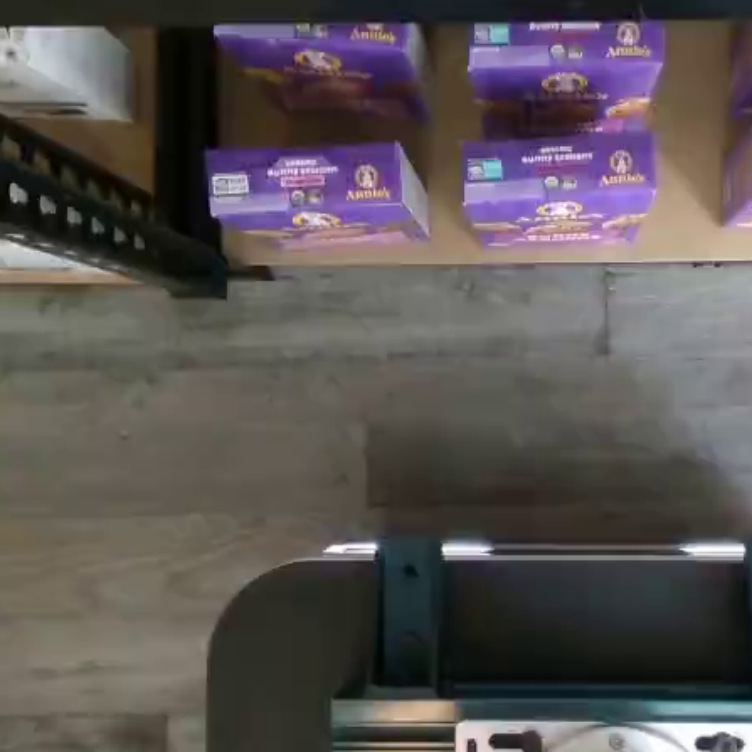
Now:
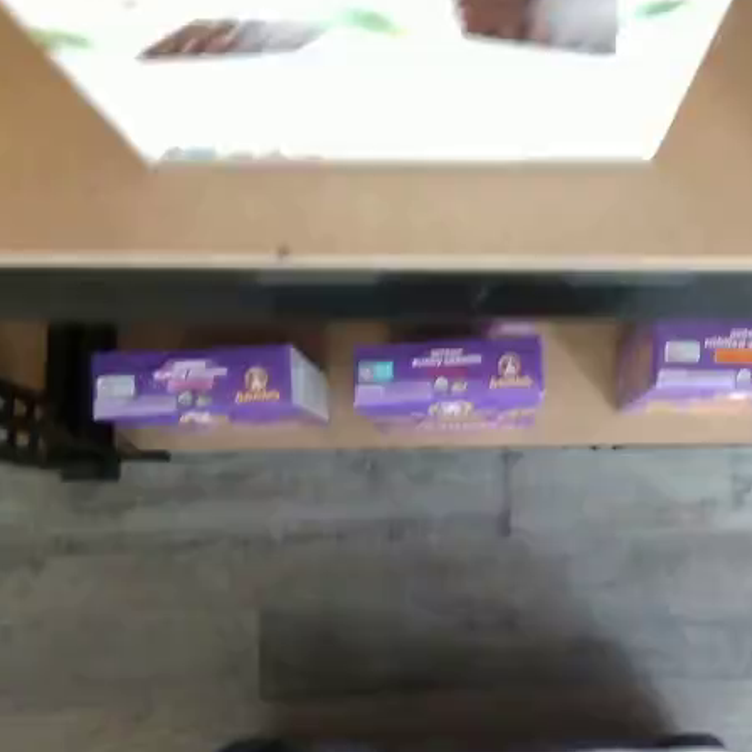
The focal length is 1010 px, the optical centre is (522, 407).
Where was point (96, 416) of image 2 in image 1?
[213, 213]
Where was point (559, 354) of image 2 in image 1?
[664, 165]
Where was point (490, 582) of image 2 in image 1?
[589, 401]
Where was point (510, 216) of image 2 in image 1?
out of view
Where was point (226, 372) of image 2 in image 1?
[336, 170]
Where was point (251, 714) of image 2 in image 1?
[359, 520]
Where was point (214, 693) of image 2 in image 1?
[325, 502]
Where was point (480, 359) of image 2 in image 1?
[590, 156]
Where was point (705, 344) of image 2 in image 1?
out of view
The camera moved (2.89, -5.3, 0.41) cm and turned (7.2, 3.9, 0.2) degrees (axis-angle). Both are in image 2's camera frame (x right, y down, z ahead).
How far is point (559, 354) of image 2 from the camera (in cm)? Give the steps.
Match in image 1: (664, 165)
Lens distortion: small
Corrected for the turn = (664, 165) rotated by (-7.2, -3.9, -0.2) degrees = (591, 297)
Shift in y = 297 - 354 = -57 px
Pixels from centre = 297 - 407 = -110 px
Depth = (focal length * move down - pixels from centre * move ahead) / shift = (1010 * (-5.3) - (-110) * 0.41) / (-57) = (-5353 - (-45.1)) / (-57) = -5307.9 / (-57) = 93.1 cm
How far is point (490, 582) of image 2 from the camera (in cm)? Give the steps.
Match in image 1: (589, 401)
Lens distortion: small
Corrected for the turn = (589, 401) rotated by (-7.2, -3.9, -0.2) degrees = (520, 528)
Shift in y = 528 - 582 = -54 px
Pixels from centre = 528 - 407 = 121 px
Depth = (focal length * move down - pixels from centre * move ahead) / shift = (1010 * (-5.3) - 121 * 0.41) / (-54) = (-5353 - 49.61) / (-54) = -5402.61 / (-54) = 100.0 cm
